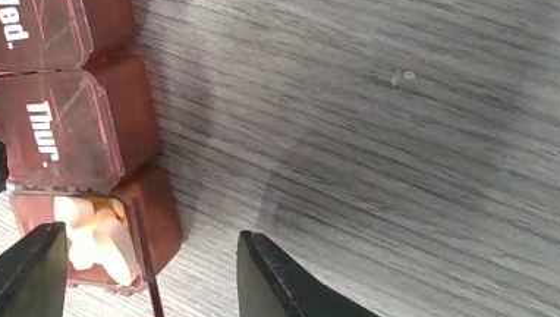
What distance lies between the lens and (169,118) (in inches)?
6.11

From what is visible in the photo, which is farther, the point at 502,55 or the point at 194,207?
the point at 194,207

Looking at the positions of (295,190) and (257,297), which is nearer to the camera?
(257,297)

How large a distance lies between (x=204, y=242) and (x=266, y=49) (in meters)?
0.056

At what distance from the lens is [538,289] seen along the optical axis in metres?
0.138

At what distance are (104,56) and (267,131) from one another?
0.040 metres

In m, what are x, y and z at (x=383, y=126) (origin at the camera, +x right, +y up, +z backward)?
(0.020, 0.006, -0.137)

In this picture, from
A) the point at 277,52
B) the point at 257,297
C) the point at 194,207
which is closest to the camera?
the point at 257,297

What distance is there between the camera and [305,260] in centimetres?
15.6

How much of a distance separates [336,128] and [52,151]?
2.56 inches

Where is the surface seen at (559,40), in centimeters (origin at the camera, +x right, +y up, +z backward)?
(4.7, 2.0, -11.9)

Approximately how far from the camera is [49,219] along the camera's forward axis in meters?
0.152

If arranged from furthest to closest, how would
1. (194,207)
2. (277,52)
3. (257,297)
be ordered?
(194,207)
(277,52)
(257,297)

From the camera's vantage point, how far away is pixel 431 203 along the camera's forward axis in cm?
13.9

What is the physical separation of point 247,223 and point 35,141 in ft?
0.182

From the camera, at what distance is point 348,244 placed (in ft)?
0.493

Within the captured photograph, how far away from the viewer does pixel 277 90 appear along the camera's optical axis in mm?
142

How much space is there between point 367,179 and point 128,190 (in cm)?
5.4

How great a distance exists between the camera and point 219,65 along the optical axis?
0.474ft

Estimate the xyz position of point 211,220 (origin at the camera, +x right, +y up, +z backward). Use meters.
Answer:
(-0.018, -0.016, -0.162)

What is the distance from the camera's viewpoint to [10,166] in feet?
0.490

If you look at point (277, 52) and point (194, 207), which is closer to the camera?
point (277, 52)

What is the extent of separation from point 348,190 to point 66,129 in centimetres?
6.4
